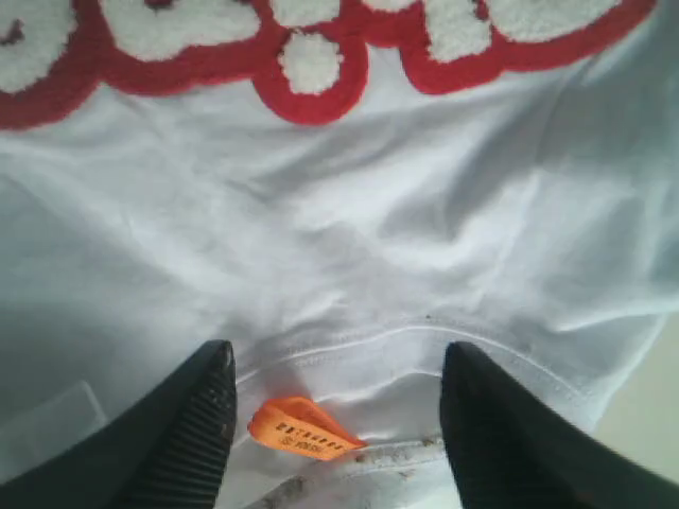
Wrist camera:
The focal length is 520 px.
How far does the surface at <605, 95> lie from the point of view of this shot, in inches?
7.7 inches
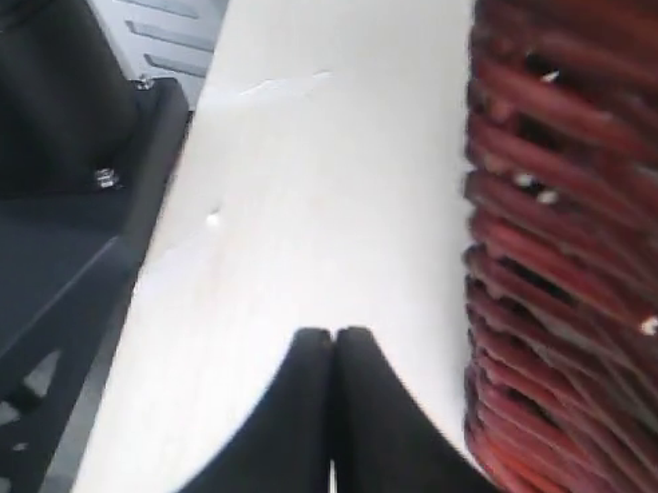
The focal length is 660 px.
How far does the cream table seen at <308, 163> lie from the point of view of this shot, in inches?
13.0 inches
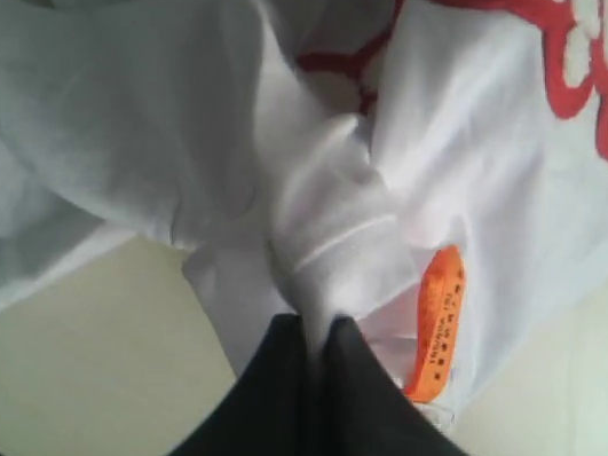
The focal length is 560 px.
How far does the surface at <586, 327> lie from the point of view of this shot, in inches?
13.0 inches
